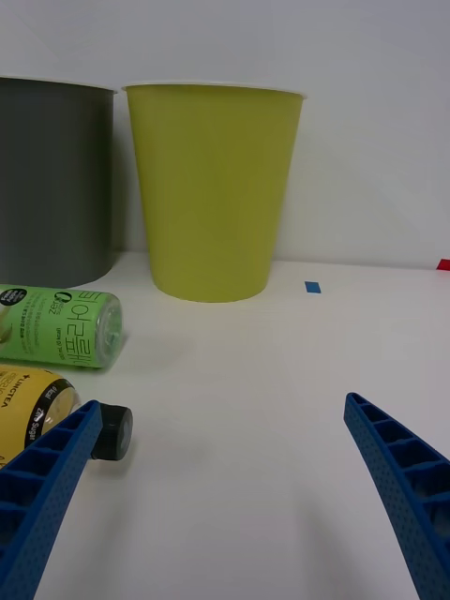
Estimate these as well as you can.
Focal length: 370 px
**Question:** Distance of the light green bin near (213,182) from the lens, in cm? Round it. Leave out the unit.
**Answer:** 37

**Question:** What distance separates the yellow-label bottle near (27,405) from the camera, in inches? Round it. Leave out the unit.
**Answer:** 8

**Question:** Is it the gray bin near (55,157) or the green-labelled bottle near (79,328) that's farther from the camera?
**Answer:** gray bin

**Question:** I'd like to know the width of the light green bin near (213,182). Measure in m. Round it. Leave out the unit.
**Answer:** 0.16

